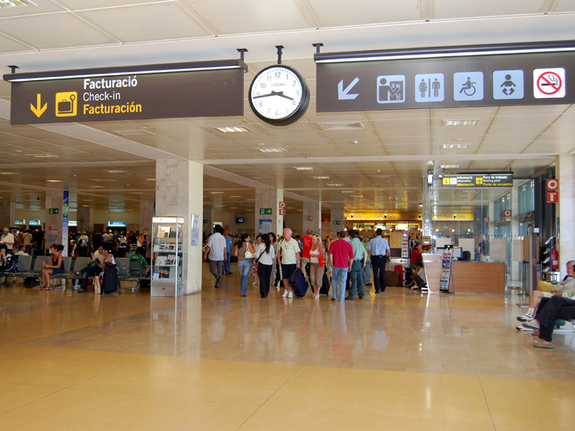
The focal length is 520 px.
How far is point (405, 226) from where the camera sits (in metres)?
43.9

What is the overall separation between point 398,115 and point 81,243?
17.0 meters

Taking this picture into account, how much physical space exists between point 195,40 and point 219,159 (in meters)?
7.81

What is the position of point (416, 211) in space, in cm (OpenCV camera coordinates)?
(934, -26, 3727)

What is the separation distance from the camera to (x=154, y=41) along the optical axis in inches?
195

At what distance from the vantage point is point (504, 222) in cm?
1752

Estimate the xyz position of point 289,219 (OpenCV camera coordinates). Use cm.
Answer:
(20, 34, 4822)

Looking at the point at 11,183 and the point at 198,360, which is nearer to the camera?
the point at 198,360

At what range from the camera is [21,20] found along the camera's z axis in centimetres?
457

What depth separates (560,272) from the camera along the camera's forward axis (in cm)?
1064

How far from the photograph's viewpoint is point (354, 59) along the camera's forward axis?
168 inches

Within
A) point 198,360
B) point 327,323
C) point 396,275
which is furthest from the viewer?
point 396,275

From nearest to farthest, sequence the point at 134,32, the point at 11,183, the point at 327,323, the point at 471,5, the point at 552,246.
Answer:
the point at 471,5 < the point at 134,32 < the point at 327,323 < the point at 552,246 < the point at 11,183

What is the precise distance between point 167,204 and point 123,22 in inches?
329

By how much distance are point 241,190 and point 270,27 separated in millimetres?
17720

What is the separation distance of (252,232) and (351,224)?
10.4 metres

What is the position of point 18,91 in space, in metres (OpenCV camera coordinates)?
(-2.73, -1.26, 5.24)

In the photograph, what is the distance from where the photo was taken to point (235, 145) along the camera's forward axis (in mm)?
10693

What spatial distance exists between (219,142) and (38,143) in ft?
12.3

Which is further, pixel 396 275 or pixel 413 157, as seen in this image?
pixel 396 275

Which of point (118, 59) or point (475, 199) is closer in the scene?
point (118, 59)

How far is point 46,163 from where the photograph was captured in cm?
1381

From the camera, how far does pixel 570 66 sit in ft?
13.0
